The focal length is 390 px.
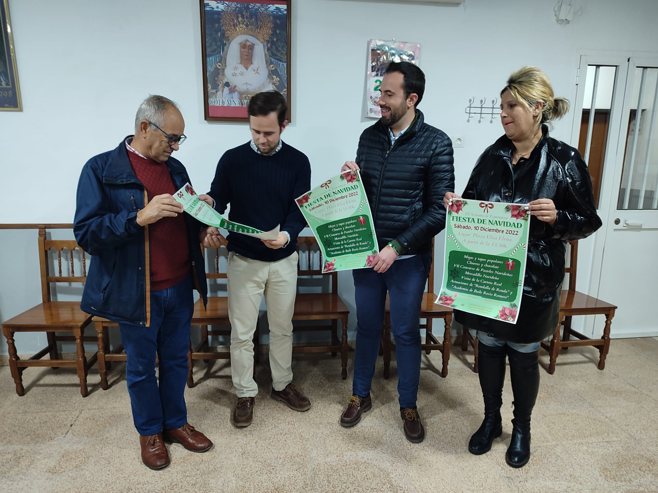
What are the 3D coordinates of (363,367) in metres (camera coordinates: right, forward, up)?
(0.17, 1.94, -0.60)

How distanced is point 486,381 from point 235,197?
1390 mm

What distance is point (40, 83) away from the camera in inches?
90.5

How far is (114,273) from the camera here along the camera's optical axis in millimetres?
1440

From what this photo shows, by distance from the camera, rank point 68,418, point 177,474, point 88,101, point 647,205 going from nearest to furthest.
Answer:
point 177,474, point 68,418, point 88,101, point 647,205

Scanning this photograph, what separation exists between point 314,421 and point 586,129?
105 inches

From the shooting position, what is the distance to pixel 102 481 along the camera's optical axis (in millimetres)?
1566

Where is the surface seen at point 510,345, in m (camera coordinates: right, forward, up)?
(0.75, 1.61, -0.41)

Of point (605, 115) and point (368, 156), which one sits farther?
point (605, 115)

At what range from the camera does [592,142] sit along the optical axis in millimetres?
2781

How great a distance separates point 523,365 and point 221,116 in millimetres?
2112

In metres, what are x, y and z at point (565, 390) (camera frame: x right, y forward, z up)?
(1.39, 2.29, -0.85)

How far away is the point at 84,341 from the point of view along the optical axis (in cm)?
246

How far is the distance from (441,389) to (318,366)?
2.55ft

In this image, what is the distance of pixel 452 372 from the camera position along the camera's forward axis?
97.4 inches

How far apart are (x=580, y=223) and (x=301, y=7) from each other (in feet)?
6.50

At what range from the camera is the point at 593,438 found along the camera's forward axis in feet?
6.11

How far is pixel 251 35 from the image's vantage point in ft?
7.63

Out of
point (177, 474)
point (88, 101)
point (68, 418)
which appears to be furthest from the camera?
point (88, 101)

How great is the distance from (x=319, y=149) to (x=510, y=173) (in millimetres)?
1352

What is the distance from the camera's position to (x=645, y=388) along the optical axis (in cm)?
232

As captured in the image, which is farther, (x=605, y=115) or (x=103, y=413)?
(x=605, y=115)

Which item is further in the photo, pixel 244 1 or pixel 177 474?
pixel 244 1
